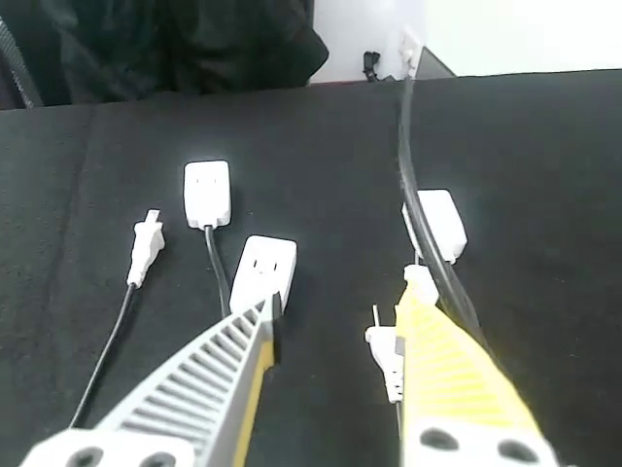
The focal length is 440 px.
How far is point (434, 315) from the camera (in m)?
0.12
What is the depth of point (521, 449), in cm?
7.3
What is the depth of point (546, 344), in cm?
25.1
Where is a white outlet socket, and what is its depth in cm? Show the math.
Pixel: (264, 269)
Opposite edges: (236, 271), (290, 282)
Apparent size = sqrt((290 - 236)^2 + (282 - 271)^2) = 55 px
Real size ≈ 3.2 cm
Distance from the camera = focal length * real size / apparent size = 440 * 3.2 / 55 = 25.6 cm
